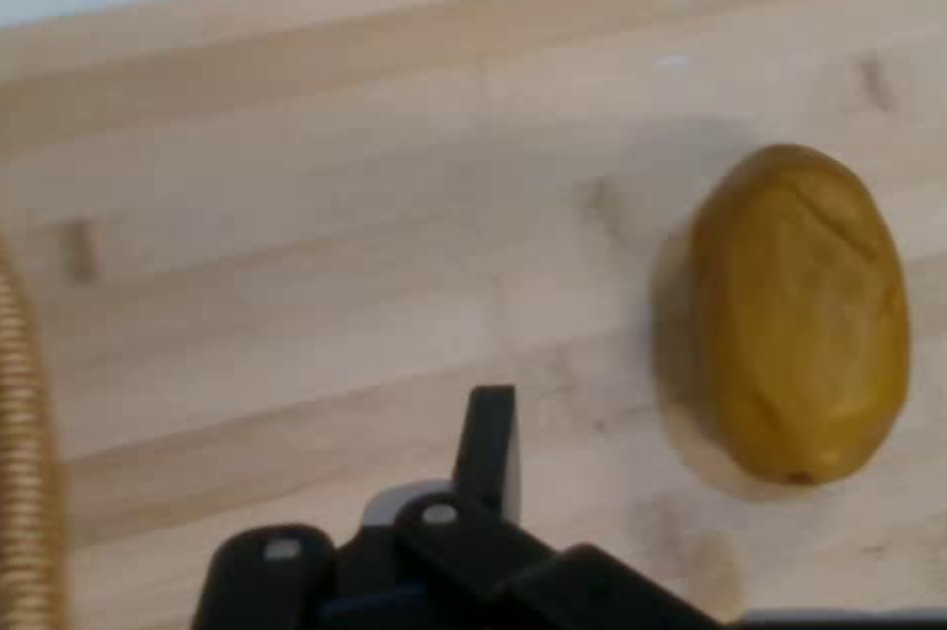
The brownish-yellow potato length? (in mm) approximately 91 mm
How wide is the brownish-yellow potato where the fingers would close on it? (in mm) approximately 54 mm
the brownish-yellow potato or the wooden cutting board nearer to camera the brownish-yellow potato
